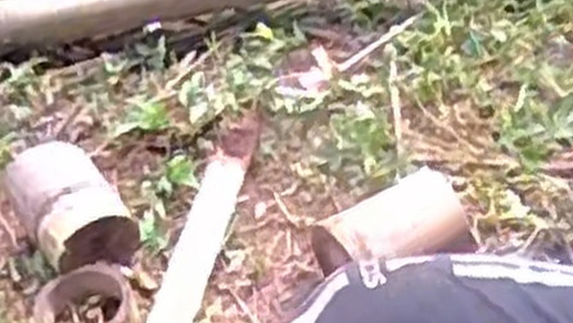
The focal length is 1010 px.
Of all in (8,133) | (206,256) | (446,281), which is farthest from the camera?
(8,133)

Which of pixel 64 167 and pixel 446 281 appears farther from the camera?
pixel 64 167

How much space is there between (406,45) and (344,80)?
0.274 ft

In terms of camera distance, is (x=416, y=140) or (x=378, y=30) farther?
(x=378, y=30)

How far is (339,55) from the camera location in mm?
1161

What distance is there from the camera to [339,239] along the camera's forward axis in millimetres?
862

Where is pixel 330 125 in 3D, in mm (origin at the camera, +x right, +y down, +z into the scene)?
(47, -38, 1078)

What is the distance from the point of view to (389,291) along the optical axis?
0.56m

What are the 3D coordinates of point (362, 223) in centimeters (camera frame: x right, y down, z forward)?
(6.6, 5.3, 87.0)

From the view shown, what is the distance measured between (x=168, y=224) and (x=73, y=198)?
0.10 metres

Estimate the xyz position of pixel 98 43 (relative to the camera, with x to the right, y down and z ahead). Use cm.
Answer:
(-21.9, -13.8, 120.2)

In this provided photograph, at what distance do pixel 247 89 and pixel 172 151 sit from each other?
0.12 m

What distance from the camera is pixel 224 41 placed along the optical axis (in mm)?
1181

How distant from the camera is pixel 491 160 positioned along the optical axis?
1.00 metres

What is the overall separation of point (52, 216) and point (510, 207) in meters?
0.43

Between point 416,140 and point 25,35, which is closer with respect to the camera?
point 416,140

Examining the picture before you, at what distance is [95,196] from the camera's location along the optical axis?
953mm

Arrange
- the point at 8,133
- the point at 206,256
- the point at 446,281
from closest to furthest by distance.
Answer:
the point at 446,281, the point at 206,256, the point at 8,133

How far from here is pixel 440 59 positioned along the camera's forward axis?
1126 mm

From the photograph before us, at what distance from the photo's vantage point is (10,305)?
3.111ft

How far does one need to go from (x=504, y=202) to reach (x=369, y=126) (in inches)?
6.98

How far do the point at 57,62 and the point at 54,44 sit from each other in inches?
0.83

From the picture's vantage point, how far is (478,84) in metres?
1.11
